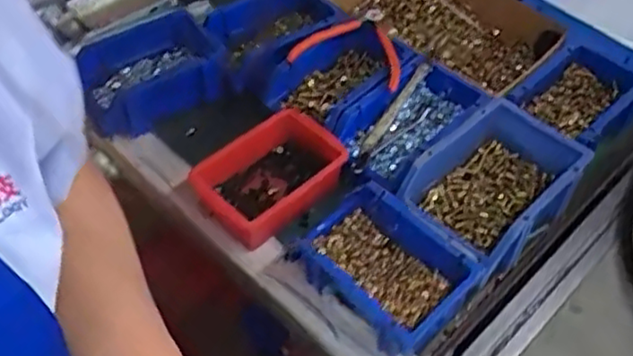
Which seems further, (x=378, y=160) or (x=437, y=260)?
(x=378, y=160)

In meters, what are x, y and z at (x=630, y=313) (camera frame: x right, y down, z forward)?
(0.310, 0.134, 0.681)

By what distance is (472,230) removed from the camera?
2.254 feet

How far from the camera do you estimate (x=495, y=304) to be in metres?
0.686

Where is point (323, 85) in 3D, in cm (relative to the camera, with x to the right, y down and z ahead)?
(0.8, -10.7, 80.0)

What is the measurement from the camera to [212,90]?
2.675 feet

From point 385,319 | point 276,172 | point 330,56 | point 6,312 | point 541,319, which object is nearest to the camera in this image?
point 6,312

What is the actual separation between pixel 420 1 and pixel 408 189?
351mm

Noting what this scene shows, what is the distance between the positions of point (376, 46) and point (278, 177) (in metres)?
0.200

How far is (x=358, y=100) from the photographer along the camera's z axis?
75.6cm

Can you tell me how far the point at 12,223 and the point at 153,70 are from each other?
57.8cm

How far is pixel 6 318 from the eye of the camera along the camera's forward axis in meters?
0.262

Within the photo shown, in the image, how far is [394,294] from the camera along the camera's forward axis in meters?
0.638

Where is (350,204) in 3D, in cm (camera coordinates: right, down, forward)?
(3.3, 2.6, 68.0)

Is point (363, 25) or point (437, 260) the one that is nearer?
point (437, 260)

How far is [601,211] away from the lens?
0.735 m

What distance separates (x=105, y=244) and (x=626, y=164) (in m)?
0.660

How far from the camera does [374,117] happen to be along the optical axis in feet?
2.490

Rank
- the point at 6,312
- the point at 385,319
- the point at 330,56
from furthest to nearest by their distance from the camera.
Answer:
1. the point at 330,56
2. the point at 385,319
3. the point at 6,312

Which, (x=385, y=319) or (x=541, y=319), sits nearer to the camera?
(x=385, y=319)

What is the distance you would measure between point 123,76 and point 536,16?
51.2cm

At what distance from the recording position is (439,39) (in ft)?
2.753

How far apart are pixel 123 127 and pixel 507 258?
0.435 m
